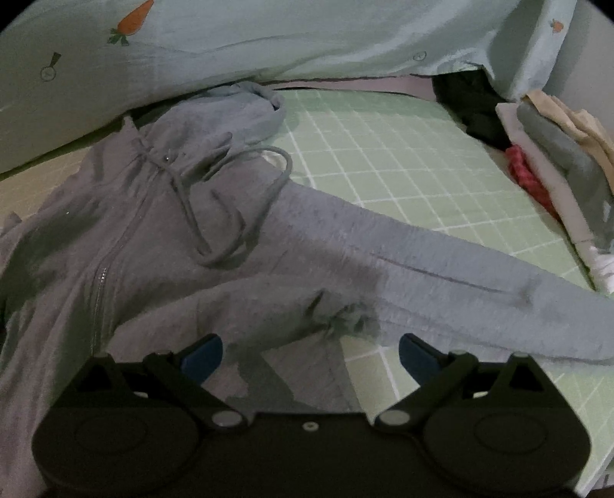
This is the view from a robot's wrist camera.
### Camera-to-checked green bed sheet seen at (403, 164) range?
328 millimetres

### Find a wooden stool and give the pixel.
There isn't a wooden stool in this view.

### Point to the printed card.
I don't see the printed card anywhere in the frame.

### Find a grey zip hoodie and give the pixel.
(153, 238)

